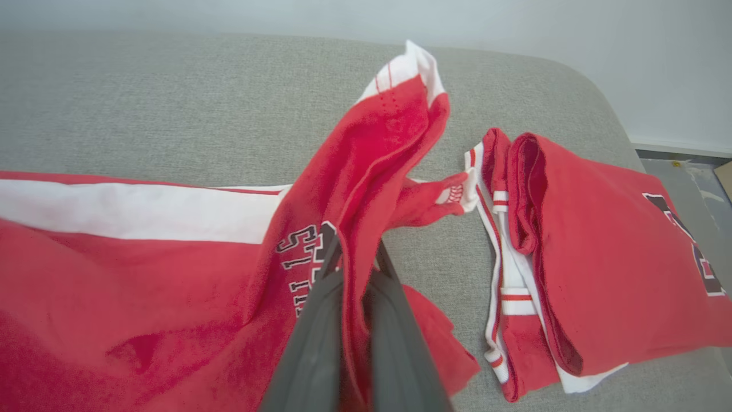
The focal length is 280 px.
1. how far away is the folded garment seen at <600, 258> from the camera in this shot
Measured from the camera, the folded garment seen at <600, 258> is 19 cm away.
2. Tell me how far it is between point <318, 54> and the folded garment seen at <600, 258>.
The straight-line distance between point <318, 54> and the folded garment seen at <600, 258> is 30 cm.
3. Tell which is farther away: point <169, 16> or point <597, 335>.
Depth comparison of point <169, 16> and point <597, 335>: the farther is point <169, 16>.
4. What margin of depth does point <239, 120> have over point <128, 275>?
The extra depth of point <239, 120> over point <128, 275> is 7 cm.
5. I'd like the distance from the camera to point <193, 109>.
By my estimate, point <193, 109> is 23 cm from the camera.
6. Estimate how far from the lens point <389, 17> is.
Point <389, 17> sits 41 cm from the camera.
